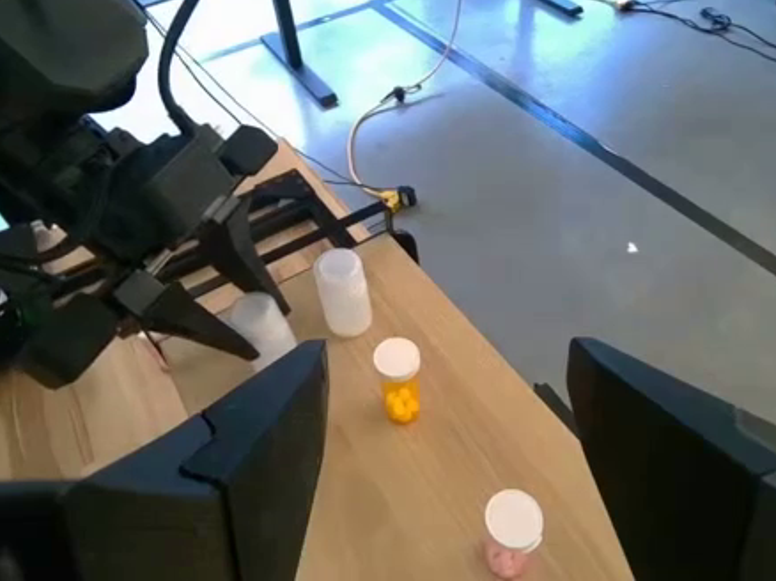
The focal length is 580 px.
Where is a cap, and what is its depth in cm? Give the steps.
Location: (516, 521)
Endpoints: (486, 520), (543, 520)
Span in the image = 543 - 486 = 57 px
Physical span: about 2.6 cm
Distance from the camera = focal length * physical span / span in the image = 580 * 2.6 / 57 = 26.5 cm
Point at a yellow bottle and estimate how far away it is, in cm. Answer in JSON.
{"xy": [397, 351], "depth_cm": 32.5}
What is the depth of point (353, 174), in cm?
214.9
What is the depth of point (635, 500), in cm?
8.2
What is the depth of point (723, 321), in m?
1.60
